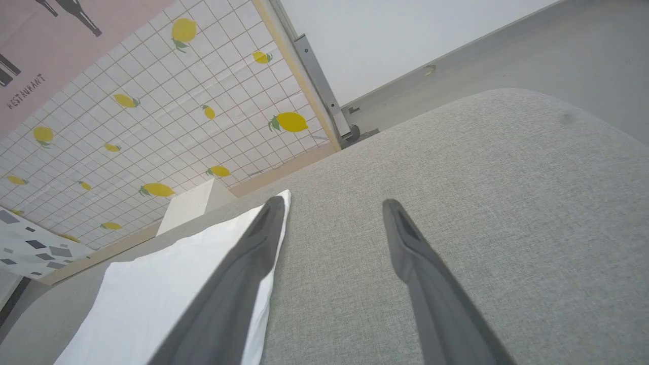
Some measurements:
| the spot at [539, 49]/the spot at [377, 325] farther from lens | spot at [539, 49] |
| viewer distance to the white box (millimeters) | 892 |
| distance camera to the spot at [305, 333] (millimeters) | 203 |
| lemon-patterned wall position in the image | [152, 126] |
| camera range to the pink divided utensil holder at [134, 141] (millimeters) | No pink divided utensil holder visible. |
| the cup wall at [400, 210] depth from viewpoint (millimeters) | Not in the image. |
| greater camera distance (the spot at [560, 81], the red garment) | Red garment not found. |
